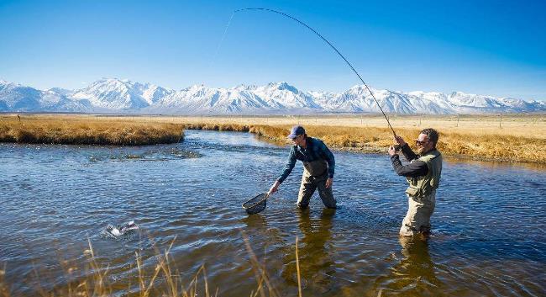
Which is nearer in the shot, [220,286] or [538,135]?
[220,286]

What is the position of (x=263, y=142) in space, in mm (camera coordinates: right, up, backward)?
(-1057, 643, -39625)

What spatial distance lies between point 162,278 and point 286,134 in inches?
1559

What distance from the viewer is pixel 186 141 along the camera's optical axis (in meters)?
38.1

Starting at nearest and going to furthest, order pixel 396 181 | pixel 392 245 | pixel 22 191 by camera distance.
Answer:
pixel 392 245
pixel 22 191
pixel 396 181

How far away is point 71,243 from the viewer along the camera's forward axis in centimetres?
758

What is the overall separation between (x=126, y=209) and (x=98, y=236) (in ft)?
7.98

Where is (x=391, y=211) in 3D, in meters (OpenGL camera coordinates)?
(3.66, -1.95, -11.22)

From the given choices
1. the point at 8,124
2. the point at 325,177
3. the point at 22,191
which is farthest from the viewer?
the point at 8,124

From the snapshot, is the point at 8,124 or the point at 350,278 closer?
the point at 350,278

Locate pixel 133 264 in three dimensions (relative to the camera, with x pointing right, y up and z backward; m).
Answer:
(-2.59, -2.15, -6.71)

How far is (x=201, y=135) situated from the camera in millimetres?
49062

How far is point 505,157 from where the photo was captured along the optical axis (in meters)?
26.6

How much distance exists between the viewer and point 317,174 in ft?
32.6

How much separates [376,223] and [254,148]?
76.3 feet

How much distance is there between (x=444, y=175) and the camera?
18.9 metres

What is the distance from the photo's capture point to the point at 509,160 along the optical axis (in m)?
25.9

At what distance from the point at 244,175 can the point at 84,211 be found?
867cm

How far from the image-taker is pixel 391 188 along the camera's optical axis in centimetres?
1495

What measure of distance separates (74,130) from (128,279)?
30465mm

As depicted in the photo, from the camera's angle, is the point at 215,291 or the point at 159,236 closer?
the point at 215,291

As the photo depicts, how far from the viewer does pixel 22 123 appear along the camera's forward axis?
128 feet

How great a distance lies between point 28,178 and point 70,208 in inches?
242
